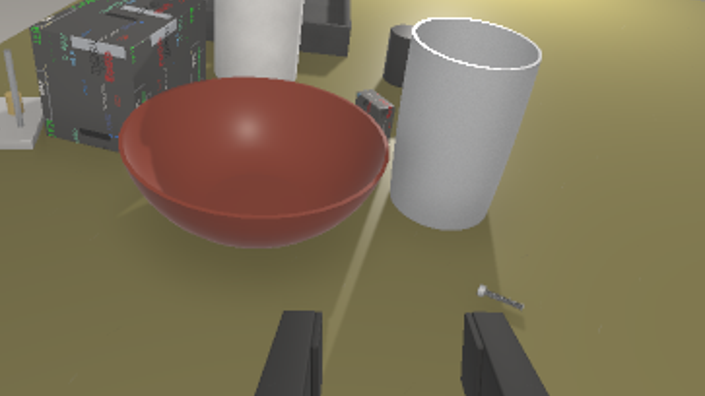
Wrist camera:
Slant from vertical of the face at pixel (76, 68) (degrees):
0
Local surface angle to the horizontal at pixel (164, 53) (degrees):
90
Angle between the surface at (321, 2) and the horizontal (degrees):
0
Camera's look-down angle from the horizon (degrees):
36
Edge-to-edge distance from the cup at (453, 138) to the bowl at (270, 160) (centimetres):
1.2
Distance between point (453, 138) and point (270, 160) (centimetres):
16.2
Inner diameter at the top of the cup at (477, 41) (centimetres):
8.9
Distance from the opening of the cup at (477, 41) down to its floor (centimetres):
13.7
